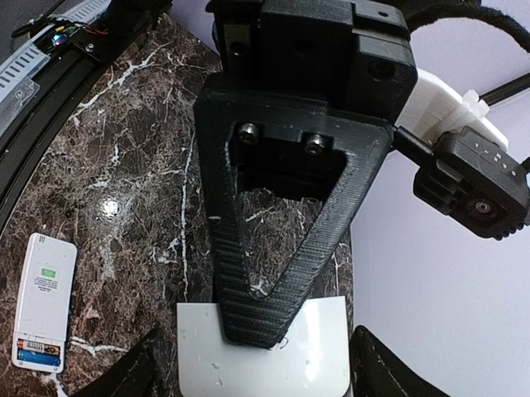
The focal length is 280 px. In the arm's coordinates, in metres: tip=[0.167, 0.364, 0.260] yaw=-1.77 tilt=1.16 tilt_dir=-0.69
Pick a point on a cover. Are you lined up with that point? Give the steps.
Cover: pixel (319, 356)
Going straight down, the gripper lands at: (258, 343)
Gap right in the image ≈ -0.001 m
Gap up in the image ≈ -0.005 m
Image right, in the arm's axes = (cos(yaw), sin(yaw)) = (cos(-1.77), sin(-1.77)) = (-0.198, -0.980)
Image up, in the arm's axes = (-sin(yaw), cos(yaw)) = (0.980, -0.198)
Move = gap right × image right + gap up × image up = -0.001 × (-0.198, -0.980) + (-0.005) × (0.980, -0.198) = (-0.005, 0.002) m
Target = tip + move = (0.167, 0.364) + (-0.005, 0.002) = (0.162, 0.366) m
Length of the move = √((-0.005)² + 0.002²) = 0.005 m
Lined up (within 0.02 m)? 0.005 < 0.02, so yes
